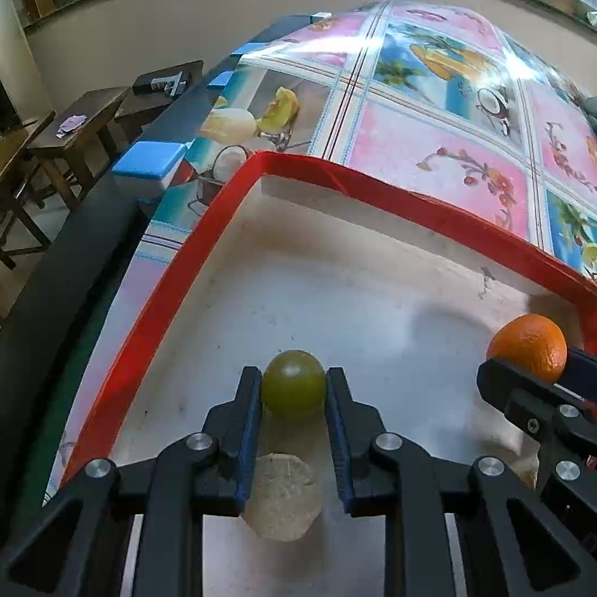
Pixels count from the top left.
the small green round fruit at 294,382 how wide
(Unit: millimeters) 20 millimetres
Depth of the orange fruit at 533,343 from the viewer? (Unit: millimeters) 100 millimetres
How far back from the lens is the small green round fruit at 294,382? (Unit: millimeters) 102 millimetres
